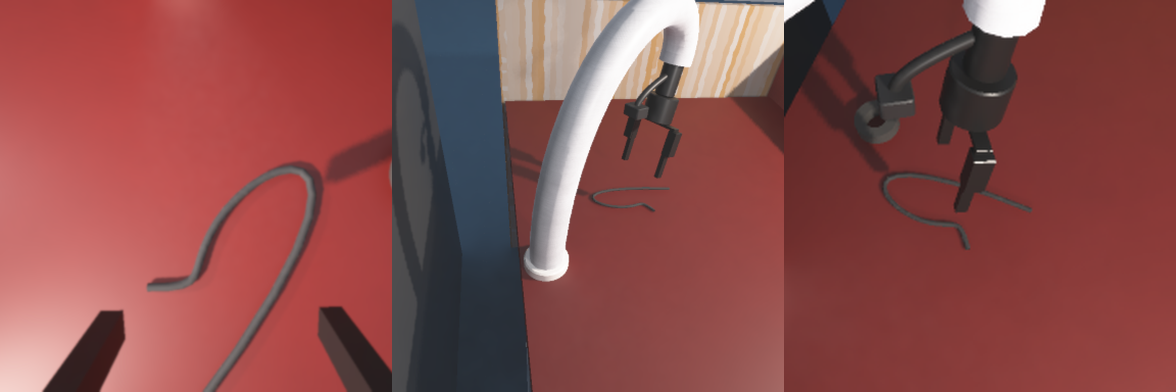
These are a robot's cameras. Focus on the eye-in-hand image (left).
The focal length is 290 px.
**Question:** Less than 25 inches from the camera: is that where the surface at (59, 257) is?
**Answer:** Yes

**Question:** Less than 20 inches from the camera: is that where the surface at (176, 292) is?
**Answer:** Yes

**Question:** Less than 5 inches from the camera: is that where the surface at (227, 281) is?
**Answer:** No

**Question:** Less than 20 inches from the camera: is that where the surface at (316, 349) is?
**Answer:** Yes

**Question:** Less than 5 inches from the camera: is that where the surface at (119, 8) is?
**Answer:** No

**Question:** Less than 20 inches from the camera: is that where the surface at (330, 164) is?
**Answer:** Yes

